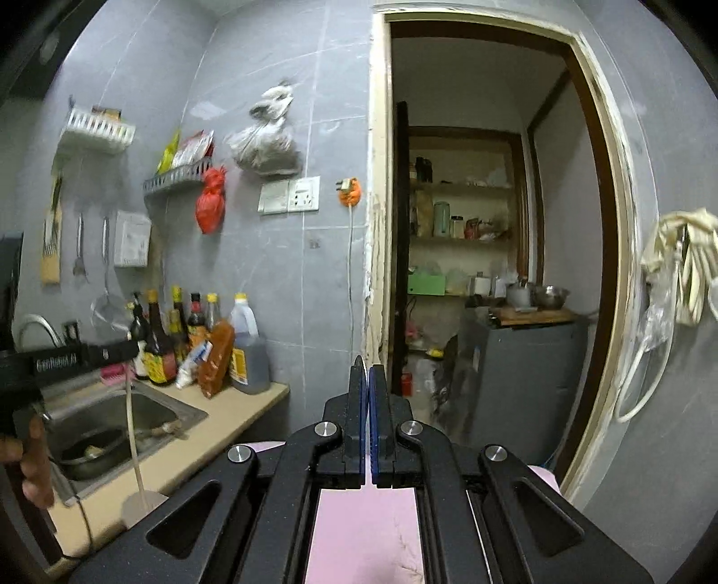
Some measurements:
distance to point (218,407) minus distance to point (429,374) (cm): -99.4
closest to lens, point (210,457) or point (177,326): point (210,457)
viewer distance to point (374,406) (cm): 9.4
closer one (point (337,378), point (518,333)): point (337,378)
